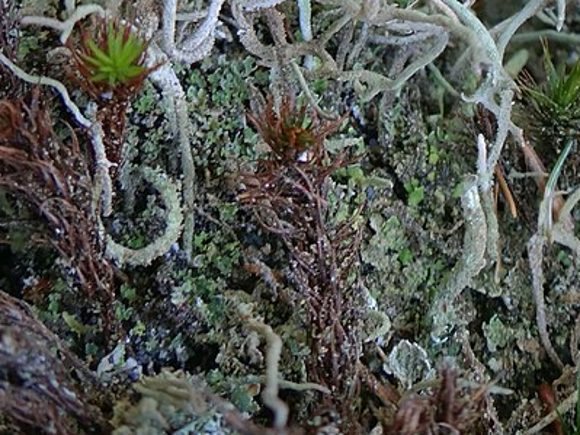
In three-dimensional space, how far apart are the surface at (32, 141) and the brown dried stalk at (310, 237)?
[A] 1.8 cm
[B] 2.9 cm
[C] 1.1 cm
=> [B]
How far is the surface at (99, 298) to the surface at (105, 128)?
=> 1.7 cm
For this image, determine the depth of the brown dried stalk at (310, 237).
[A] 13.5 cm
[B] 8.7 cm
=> [A]
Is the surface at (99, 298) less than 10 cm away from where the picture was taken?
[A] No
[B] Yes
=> [A]
